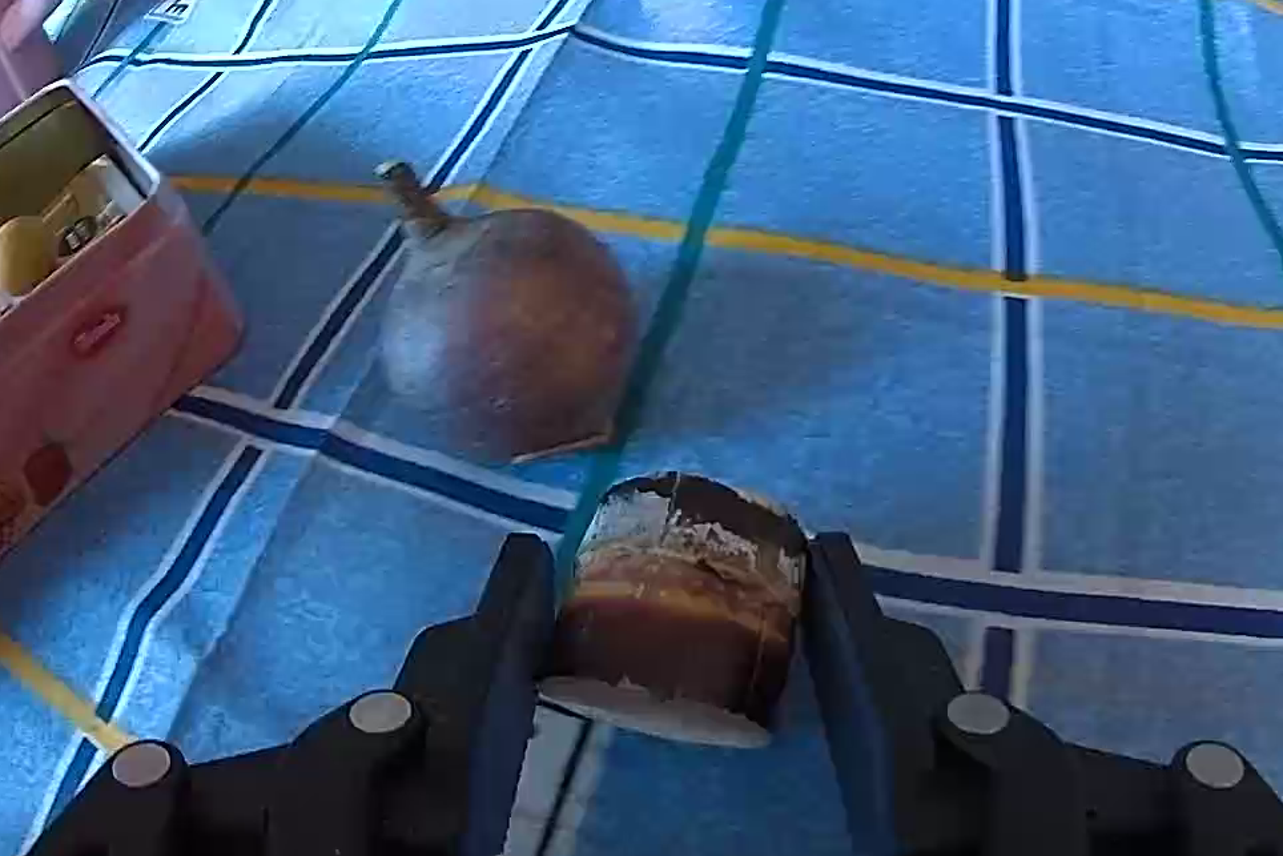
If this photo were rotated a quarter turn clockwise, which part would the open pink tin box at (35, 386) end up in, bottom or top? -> top
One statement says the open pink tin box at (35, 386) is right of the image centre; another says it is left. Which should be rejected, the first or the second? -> the first
